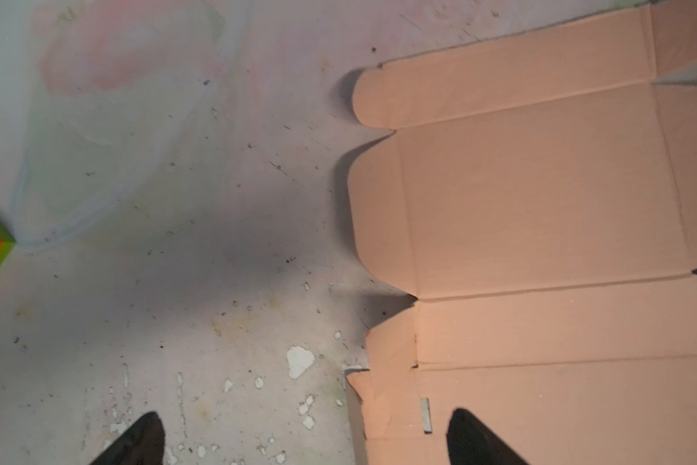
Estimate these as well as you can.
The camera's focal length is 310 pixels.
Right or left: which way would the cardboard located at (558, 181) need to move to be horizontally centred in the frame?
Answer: left
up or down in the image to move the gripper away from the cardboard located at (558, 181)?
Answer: down
